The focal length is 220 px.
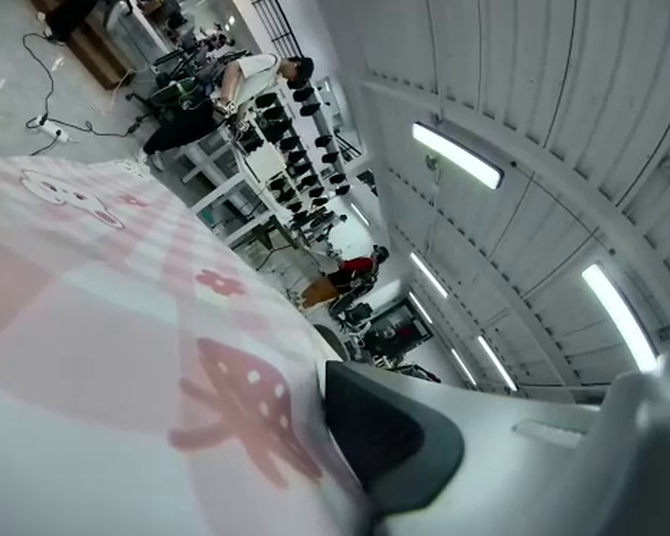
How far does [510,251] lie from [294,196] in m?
3.058

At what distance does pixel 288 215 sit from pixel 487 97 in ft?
7.680

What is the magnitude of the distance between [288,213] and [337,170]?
1.310 m

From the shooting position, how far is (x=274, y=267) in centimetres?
348.9

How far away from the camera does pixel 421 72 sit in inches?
71.42

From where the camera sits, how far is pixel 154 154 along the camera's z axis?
4.835ft

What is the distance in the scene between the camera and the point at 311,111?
7.384ft

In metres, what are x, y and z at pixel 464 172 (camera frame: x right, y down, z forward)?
(1.600, -1.151, 2.341)

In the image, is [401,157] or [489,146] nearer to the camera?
[489,146]

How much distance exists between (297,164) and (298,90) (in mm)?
985

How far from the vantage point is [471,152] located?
5.449 feet

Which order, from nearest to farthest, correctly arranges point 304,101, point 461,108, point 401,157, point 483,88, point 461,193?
point 483,88, point 461,108, point 304,101, point 461,193, point 401,157

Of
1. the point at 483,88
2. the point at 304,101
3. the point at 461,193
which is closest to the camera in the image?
the point at 483,88

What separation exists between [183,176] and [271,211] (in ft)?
3.609

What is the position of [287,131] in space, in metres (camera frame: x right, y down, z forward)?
(-0.568, -1.690, 2.375)

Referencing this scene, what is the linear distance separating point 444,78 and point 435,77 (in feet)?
0.413

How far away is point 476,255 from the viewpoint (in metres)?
3.014

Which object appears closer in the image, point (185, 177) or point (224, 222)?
point (185, 177)

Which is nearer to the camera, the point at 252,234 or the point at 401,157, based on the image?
the point at 252,234

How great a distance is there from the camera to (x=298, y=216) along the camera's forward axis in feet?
11.422

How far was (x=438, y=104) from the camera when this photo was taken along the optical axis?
1.796 m

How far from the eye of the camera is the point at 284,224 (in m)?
2.437

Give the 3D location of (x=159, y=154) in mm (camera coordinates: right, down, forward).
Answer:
(-1627, -1058, 1516)
